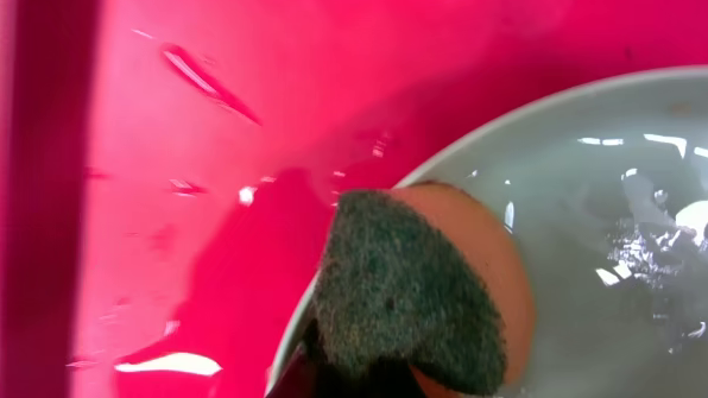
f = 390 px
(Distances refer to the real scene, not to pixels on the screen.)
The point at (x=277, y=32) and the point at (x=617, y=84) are 0.080 meters apart.
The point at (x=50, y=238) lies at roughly 0.099 meters from the camera.
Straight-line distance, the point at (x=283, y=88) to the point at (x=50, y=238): 0.072 meters.
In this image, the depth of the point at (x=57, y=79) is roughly 0.093 meters.
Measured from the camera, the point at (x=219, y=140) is 0.098 meters away.
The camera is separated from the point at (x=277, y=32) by 0.094 meters.
